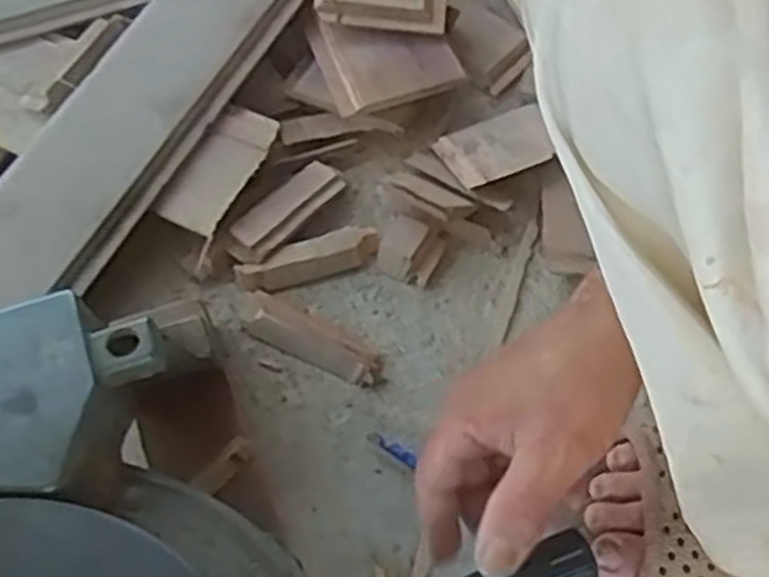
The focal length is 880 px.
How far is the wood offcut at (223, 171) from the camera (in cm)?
59.9
